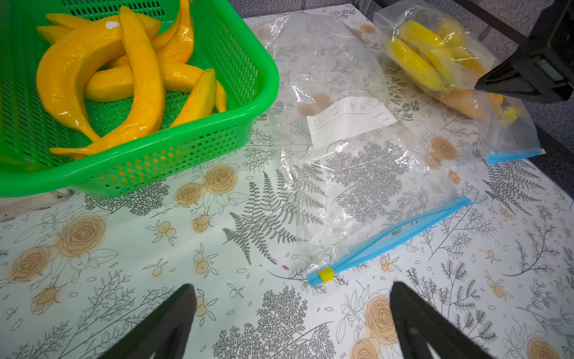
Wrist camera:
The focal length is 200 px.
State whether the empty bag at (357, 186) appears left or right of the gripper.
right

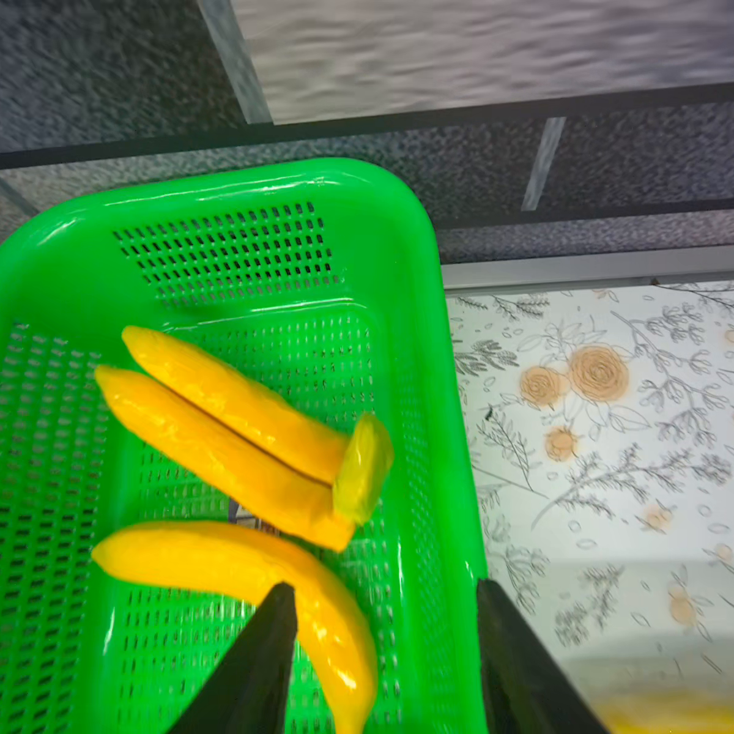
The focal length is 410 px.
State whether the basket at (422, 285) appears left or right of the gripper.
right

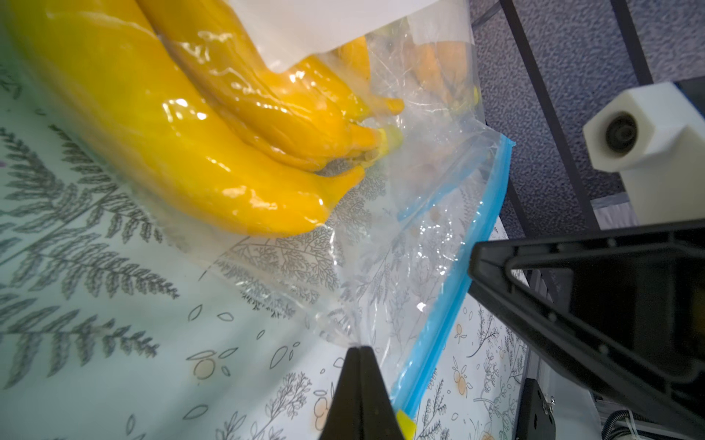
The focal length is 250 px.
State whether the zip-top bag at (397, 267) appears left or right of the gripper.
right

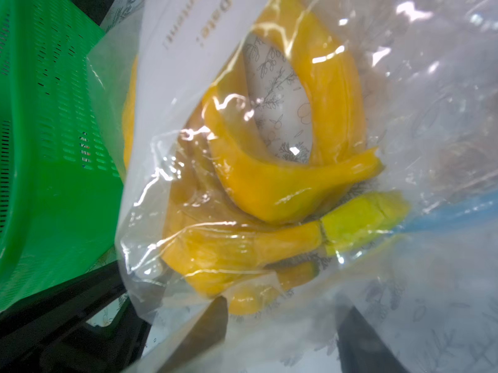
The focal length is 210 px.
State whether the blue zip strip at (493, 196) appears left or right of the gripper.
right

